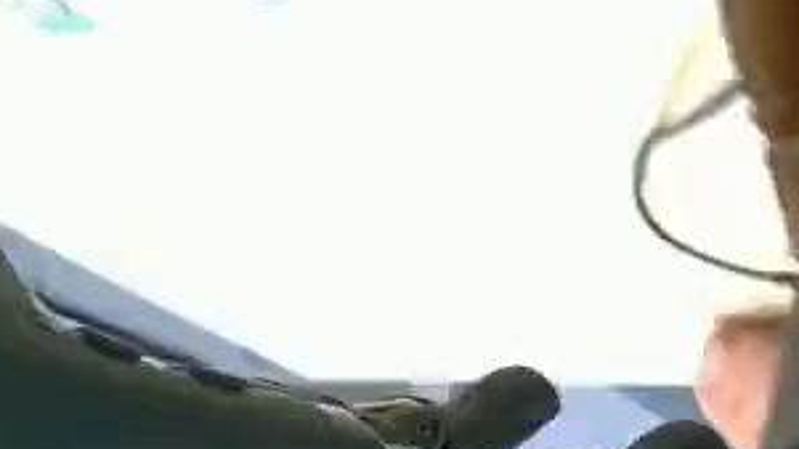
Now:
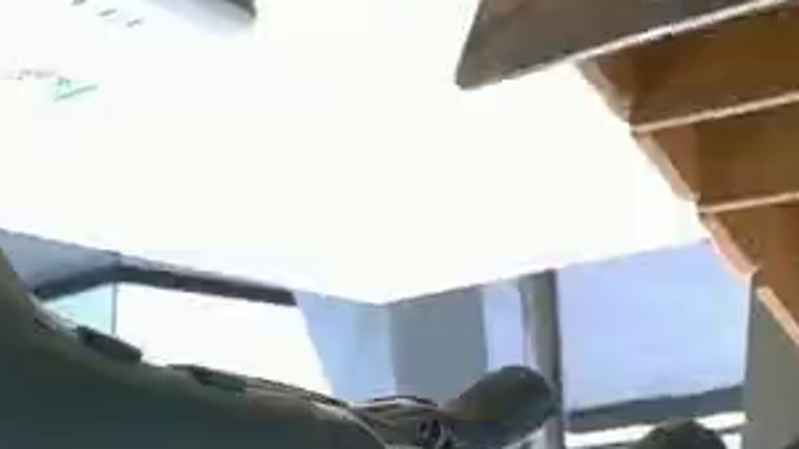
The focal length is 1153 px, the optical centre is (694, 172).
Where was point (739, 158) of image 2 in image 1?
out of view
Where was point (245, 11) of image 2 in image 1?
out of view
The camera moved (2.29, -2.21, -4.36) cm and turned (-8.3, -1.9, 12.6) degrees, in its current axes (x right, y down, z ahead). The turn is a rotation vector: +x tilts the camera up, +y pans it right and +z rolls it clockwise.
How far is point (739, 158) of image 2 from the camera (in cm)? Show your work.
Match in image 1: out of view, so can't triangulate
Depth: about 21.7 cm
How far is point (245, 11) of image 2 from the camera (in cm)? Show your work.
Match in image 1: out of view, so can't triangulate
Depth: about 32.4 cm
